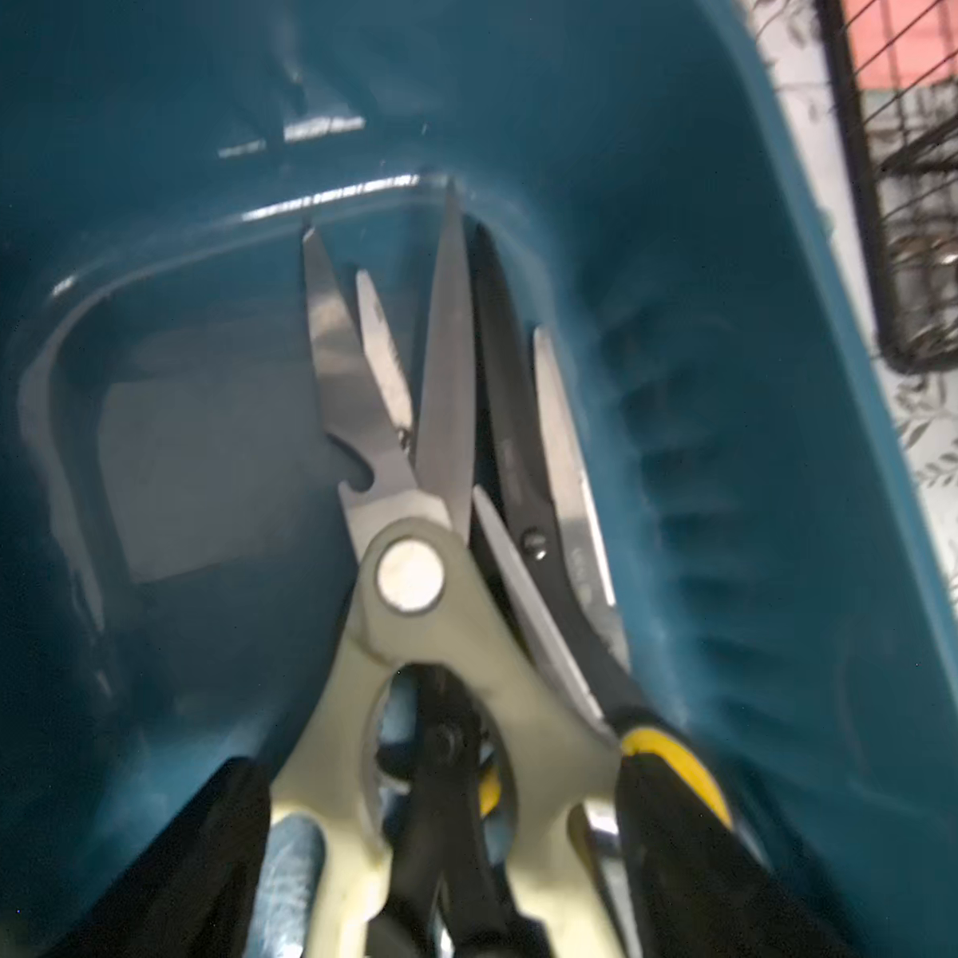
(1) What's the distance from the claw tips to the dark teal storage box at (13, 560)? (in centimetres)
Solution: 9.7 centimetres
(2) Compute the lateral displacement of the yellow-and-black plastic-handled scissors at (593, 680) from the center of the fingertips. (in centimetres)
Solution: 3.3 centimetres right
(3) How far does the arm still need to advance before the fingertips are even with the yellow-and-black plastic-handled scissors at (593, 680)? (in centimetres)
Solution: 2.0 centimetres
